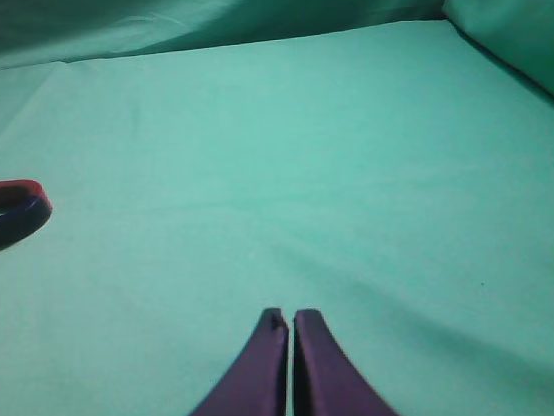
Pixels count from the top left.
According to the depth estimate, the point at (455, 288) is 29 centimeters from the camera.
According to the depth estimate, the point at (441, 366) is 25 centimeters from the camera.
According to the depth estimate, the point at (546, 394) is 24 centimeters from the camera.
